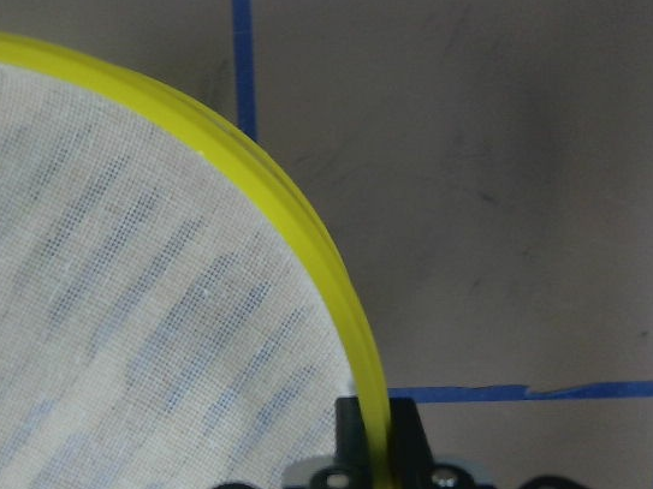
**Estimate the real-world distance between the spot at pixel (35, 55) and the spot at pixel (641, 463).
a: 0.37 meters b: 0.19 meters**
a

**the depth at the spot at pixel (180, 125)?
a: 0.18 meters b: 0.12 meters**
b

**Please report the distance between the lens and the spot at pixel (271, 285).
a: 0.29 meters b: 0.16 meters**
b

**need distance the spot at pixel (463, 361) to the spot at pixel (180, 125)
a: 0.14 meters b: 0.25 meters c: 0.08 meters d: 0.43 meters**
b

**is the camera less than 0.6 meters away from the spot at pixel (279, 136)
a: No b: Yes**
b

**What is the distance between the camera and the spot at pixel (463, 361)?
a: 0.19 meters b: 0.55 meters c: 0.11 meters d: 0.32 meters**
d

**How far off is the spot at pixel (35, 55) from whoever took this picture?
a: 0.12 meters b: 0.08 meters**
a

